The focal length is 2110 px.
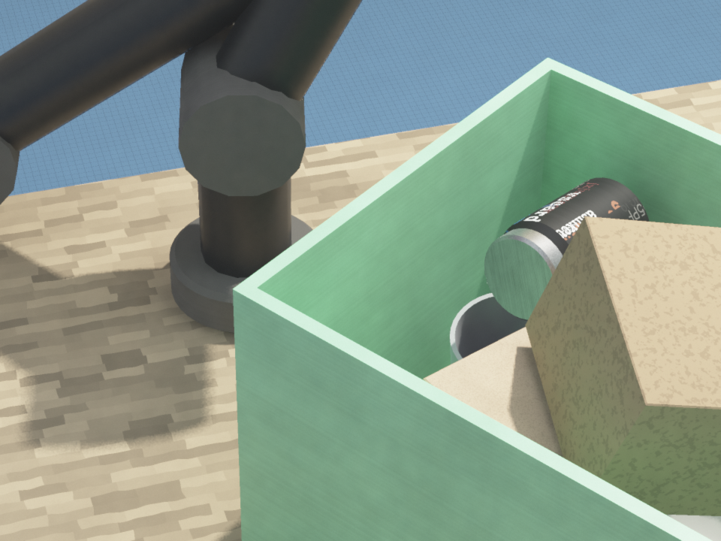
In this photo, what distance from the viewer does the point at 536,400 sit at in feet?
3.909

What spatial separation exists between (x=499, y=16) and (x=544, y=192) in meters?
1.588

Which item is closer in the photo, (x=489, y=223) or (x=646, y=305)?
(x=646, y=305)

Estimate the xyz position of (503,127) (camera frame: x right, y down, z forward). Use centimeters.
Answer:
(9.0, -9.0, 131.8)

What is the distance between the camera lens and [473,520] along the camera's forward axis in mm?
1128

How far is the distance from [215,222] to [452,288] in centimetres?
18.4

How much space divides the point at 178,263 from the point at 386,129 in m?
1.291

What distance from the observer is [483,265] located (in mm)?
1377

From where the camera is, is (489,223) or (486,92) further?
(486,92)

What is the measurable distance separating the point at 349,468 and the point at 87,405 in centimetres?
29.3

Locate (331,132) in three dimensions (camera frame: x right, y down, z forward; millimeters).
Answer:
(-38, -179, 2735)

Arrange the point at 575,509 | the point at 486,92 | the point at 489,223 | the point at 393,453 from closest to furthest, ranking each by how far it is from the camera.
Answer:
the point at 575,509 → the point at 393,453 → the point at 489,223 → the point at 486,92

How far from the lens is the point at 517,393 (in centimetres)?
119.2

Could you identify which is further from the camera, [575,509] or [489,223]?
[489,223]

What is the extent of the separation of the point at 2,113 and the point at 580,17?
161.8 centimetres

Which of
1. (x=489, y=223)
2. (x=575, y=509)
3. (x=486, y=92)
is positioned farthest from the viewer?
(x=486, y=92)

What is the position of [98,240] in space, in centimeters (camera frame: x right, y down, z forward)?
(-19.2, -2.2, 154.8)

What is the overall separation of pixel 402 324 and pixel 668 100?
1.529 ft

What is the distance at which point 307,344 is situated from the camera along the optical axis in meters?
1.147

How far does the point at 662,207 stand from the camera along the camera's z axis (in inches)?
52.49

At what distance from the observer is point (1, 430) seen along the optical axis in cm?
139.3

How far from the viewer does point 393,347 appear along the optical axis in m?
1.326

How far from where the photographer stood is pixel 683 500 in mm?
1144
